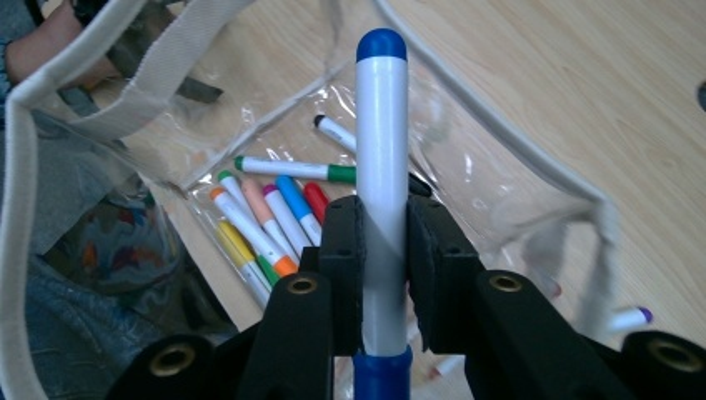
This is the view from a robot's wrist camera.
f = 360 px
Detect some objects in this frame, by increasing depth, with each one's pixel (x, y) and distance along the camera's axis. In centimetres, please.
1. purple marker: [631, 317], 30.0 cm
2. orange marker: [283, 265], 30.5 cm
3. green marker: [272, 277], 31.2 cm
4. purple marker: [297, 237], 32.2 cm
5. yellow marker: [230, 239], 32.6 cm
6. red marker: [317, 199], 33.1 cm
7. green marker: [247, 164], 34.2 cm
8. black marker: [328, 127], 35.0 cm
9. clear plastic bag: [223, 80], 38.2 cm

